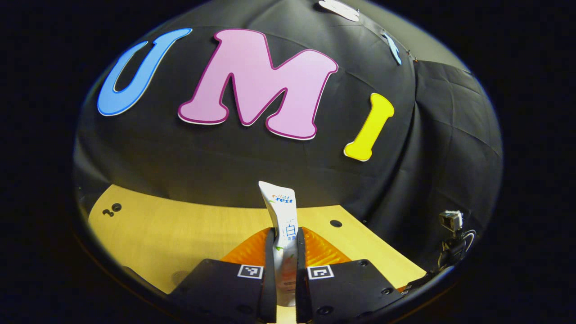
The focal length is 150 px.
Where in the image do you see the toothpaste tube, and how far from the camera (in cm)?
[282,211], 13.1 cm

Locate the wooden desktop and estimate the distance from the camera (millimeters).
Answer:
(180, 238), 256 millimeters

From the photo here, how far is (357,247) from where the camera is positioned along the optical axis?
15.07 inches

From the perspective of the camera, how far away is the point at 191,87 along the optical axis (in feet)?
0.728

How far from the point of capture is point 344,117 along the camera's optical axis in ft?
1.312

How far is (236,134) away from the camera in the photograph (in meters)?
0.330

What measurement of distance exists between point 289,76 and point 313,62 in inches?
3.50

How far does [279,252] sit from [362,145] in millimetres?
504

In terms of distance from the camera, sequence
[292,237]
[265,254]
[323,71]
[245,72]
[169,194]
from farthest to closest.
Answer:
1. [169,194]
2. [323,71]
3. [245,72]
4. [292,237]
5. [265,254]

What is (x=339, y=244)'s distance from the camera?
0.392 meters

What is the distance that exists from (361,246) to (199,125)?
0.647 meters

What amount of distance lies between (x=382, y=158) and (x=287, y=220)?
62.8 centimetres

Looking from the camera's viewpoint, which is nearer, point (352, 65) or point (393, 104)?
point (352, 65)

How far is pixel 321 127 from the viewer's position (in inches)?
15.47

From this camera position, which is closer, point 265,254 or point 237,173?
point 265,254

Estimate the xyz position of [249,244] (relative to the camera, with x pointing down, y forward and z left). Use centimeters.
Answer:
(7.2, 9.7, 3.1)

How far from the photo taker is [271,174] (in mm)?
424

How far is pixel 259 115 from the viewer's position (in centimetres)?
31.8

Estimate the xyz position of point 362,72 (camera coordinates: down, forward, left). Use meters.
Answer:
(-0.356, 0.333, -0.250)
